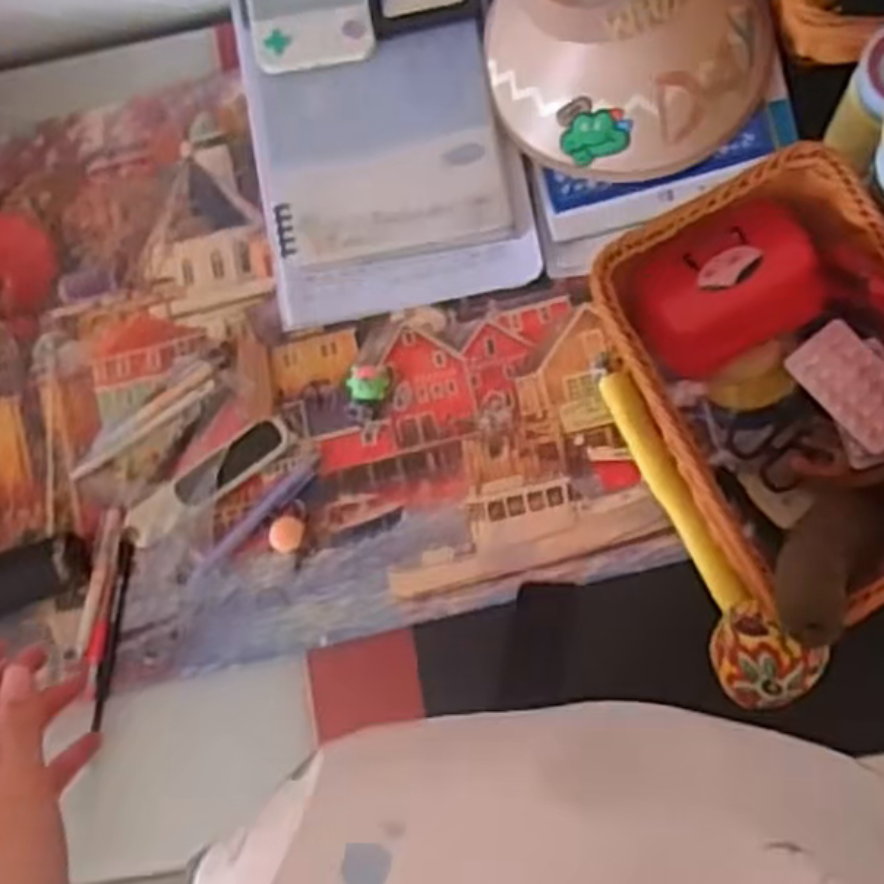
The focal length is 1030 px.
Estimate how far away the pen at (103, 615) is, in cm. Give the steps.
Opposite edges: (114, 509), (94, 721)
Actual size across the line of sight ≈ 17.2 cm
Size in pixels = √((114 - 94)² + (721 - 509)²) = 213 px
Depth = focal length × actual size / size in pixels = 1030 × 17.2 / 213 = 83.2 cm
